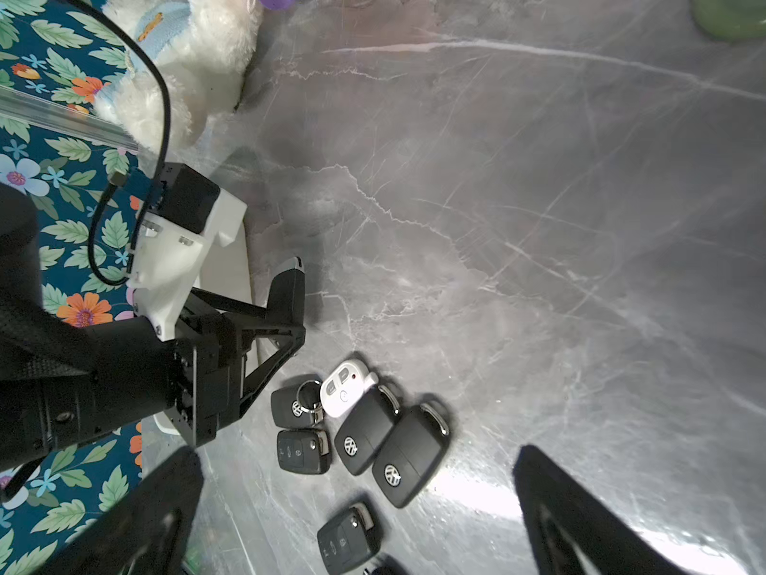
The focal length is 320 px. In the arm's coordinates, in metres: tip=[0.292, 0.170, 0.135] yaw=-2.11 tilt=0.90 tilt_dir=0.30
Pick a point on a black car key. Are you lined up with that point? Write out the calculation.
Black car key: pixel (415, 446)
Going straight down, the gripper lands at: (496, 389)
Gap right in the picture ≈ -0.045 m
Gap up in the picture ≈ -0.039 m
Picture right, in the arm's axes = (cos(yaw), sin(yaw)) = (cos(-2.11), sin(-2.11)) = (-0.513, -0.858)
Picture up, in the arm's axes = (-sin(yaw), cos(yaw)) = (0.858, -0.513)
Move = gap right * picture right + gap up * picture up = -0.045 * (-0.513, -0.858) + (-0.039) * (0.858, -0.513) = (-0.010, 0.059) m
Target = tip + move = (0.292, 0.170) + (-0.010, 0.059) = (0.282, 0.229) m
Length of the move = sqrt((-0.010)^2 + 0.059^2) = 0.060 m
Lined up (within 0.02 m)? 0.060 >= 0.02, so no
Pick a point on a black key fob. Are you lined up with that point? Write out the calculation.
Black key fob: pixel (370, 422)
Going straight down, the gripper lands at: (496, 389)
Gap right in the picture ≈ -0.082 m
Gap up in the picture ≈ -0.033 m
Picture right, in the arm's axes = (cos(yaw), sin(yaw)) = (cos(-2.11), sin(-2.11)) = (-0.513, -0.858)
Picture up, in the arm's axes = (-sin(yaw), cos(yaw)) = (0.858, -0.513)
Move = gap right * picture right + gap up * picture up = -0.082 * (-0.513, -0.858) + (-0.033) * (0.858, -0.513) = (0.014, 0.087) m
Target = tip + move = (0.292, 0.170) + (0.014, 0.087) = (0.306, 0.257) m
Length of the move = sqrt(0.014^2 + 0.087^2) = 0.088 m
Lined up (within 0.02 m)? 0.088 >= 0.02, so no
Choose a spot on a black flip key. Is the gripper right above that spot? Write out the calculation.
Black flip key: pixel (297, 410)
Going straight down, the gripper lands at: (496, 389)
Gap right in the picture ≈ -0.162 m
Gap up in the picture ≈ -0.040 m
Picture right, in the arm's axes = (cos(yaw), sin(yaw)) = (cos(-2.11), sin(-2.11)) = (-0.513, -0.858)
Picture up, in the arm's axes = (-sin(yaw), cos(yaw)) = (0.858, -0.513)
Move = gap right * picture right + gap up * picture up = -0.162 * (-0.513, -0.858) + (-0.040) * (0.858, -0.513) = (0.049, 0.160) m
Target = tip + move = (0.292, 0.170) + (0.049, 0.160) = (0.341, 0.330) m
Length of the move = sqrt(0.049^2 + 0.160^2) = 0.167 m
Lined up (within 0.02 m)? 0.167 >= 0.02, so no
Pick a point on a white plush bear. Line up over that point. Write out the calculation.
White plush bear: pixel (197, 37)
Going straight down, the gripper lands at: (496, 389)
Gap right in the picture ≈ -0.227 m
Gap up in the picture ≈ 0.279 m
Picture right, in the arm's axes = (cos(yaw), sin(yaw)) = (cos(-2.11), sin(-2.11)) = (-0.513, -0.858)
Picture up, in the arm's axes = (-sin(yaw), cos(yaw)) = (0.858, -0.513)
Move = gap right * picture right + gap up * picture up = -0.227 * (-0.513, -0.858) + 0.279 * (0.858, -0.513) = (0.356, 0.052) m
Target = tip + move = (0.292, 0.170) + (0.356, 0.052) = (0.648, 0.222) m
Length of the move = sqrt(0.356^2 + 0.052^2) = 0.360 m
Lined up before moving (within 0.02 m)? 0.360 >= 0.02, so no
